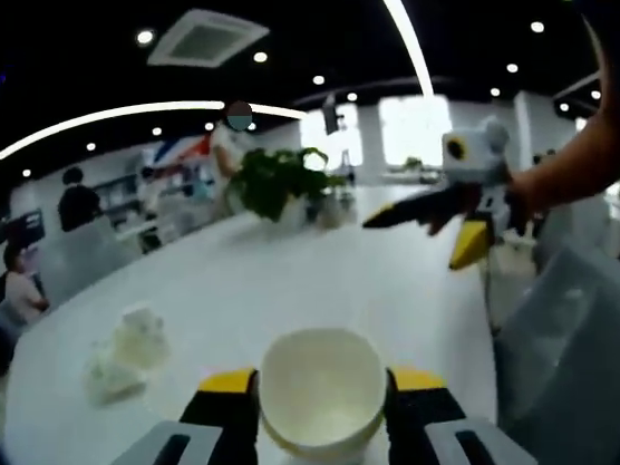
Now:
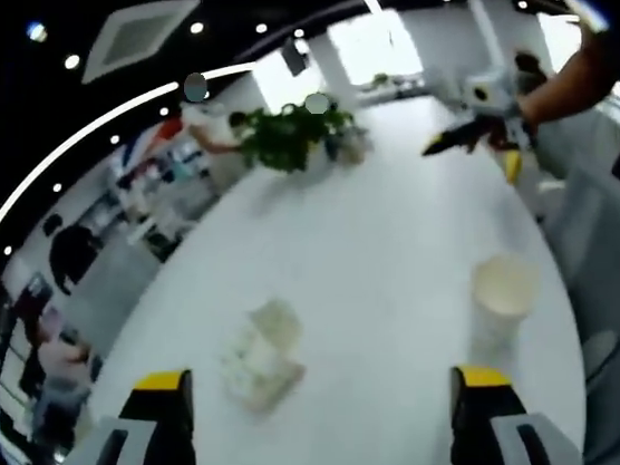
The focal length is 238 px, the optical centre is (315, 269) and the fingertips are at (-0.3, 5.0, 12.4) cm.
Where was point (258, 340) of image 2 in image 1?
[115, 338]
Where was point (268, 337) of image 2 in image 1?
[124, 341]
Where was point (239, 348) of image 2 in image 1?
[106, 340]
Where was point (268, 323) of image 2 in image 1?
[134, 331]
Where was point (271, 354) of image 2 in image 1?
[113, 352]
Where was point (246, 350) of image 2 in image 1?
[107, 344]
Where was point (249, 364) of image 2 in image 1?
[100, 355]
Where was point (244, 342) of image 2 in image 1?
[110, 337]
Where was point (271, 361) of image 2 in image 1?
[110, 359]
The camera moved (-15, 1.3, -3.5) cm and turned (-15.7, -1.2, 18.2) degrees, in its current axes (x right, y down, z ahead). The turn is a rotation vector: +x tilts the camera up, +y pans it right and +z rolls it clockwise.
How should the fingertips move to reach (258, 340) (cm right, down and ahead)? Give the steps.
Same point in image 1: (115, 338)
Lens distortion: too large to triangulate
Depth by eye ≈ 28.1 cm
Right of the camera ≈ -7.1 cm
Down from the camera ≈ 8.8 cm
Offset = (right, down, depth) - fingertips = (-7.1, 8.8, 28.1) - (-0.3, 5.0, 12.4) = (-6.8, 3.8, 15.7) cm
Between the fingers? no
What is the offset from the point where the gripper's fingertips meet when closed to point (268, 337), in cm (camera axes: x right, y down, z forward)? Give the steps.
Same point in image 1: (124, 341)
Lens distortion: too large to triangulate
Depth by eye ≈ 31.1 cm
Right of the camera ≈ -6.4 cm
Down from the camera ≈ 9.2 cm
Offset = (right, down, depth) - fingertips = (-6.4, 9.2, 31.1) - (-0.3, 5.0, 12.4) = (-6.1, 4.2, 18.7) cm
Between the fingers? no
